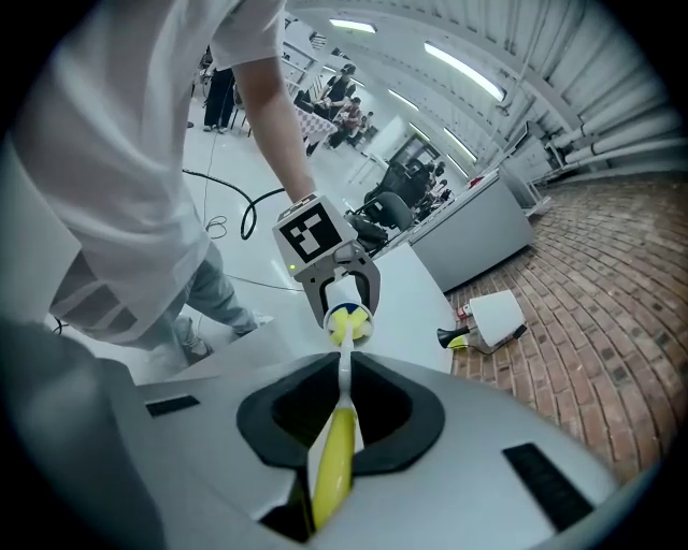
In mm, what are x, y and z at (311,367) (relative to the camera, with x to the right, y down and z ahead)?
(-20, 52, 81)

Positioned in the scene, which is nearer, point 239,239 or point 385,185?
point 239,239

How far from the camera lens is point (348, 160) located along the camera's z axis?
12.025ft

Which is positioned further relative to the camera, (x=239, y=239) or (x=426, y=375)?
(x=239, y=239)

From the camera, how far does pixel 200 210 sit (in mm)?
1021

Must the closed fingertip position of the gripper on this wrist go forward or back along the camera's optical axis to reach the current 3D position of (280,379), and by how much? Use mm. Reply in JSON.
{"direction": "back", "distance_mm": 40}

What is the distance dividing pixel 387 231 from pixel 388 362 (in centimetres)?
202.8

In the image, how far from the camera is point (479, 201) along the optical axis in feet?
2.827

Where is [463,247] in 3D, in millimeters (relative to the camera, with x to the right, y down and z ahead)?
(848, -187, 1027)

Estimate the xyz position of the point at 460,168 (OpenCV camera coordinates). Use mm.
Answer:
(2818, -2615, 3133)

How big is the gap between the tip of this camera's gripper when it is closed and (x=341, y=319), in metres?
0.085

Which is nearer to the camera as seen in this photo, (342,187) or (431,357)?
(431,357)

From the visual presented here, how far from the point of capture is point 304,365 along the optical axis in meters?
0.083

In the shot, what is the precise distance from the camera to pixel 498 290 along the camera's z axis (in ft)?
2.597

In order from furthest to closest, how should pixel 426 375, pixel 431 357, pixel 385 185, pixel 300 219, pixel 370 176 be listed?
pixel 370 176, pixel 385 185, pixel 431 357, pixel 300 219, pixel 426 375

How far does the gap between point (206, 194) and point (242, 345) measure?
5.238 feet

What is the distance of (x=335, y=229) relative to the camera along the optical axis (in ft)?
0.564

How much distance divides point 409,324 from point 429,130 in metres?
4.981

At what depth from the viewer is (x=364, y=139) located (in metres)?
3.663

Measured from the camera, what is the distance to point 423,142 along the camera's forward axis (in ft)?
10.920

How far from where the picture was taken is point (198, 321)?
67.6 cm

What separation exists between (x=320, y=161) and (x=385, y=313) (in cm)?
342.3

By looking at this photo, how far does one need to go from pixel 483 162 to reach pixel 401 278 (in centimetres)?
441.6

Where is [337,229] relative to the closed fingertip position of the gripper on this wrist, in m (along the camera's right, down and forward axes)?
(-0.004, -0.101, 0.066)

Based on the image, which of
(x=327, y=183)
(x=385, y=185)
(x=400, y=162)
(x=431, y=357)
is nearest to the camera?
(x=431, y=357)

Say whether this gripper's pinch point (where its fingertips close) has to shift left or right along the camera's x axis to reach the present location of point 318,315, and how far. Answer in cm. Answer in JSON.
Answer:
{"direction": "left", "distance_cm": 3.6}

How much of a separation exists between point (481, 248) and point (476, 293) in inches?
12.67
